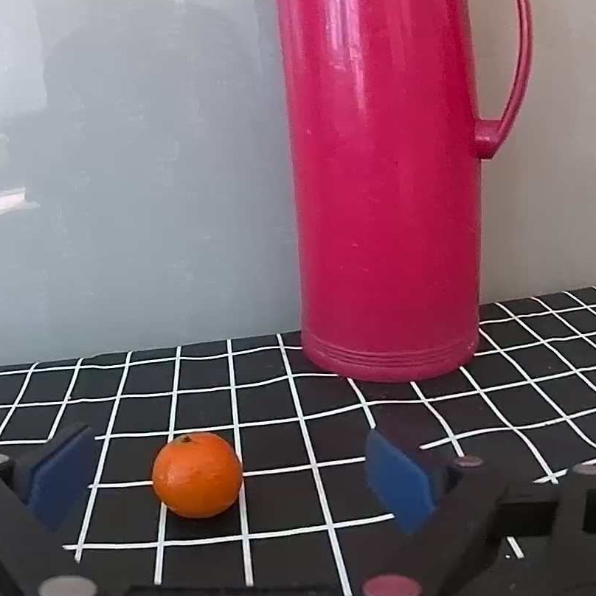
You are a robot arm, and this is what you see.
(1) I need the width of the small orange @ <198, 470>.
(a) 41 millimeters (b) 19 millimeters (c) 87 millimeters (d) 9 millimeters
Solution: (a)
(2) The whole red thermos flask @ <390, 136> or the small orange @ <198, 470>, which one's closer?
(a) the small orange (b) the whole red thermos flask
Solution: (a)
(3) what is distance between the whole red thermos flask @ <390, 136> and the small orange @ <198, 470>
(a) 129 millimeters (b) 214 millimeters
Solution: (b)
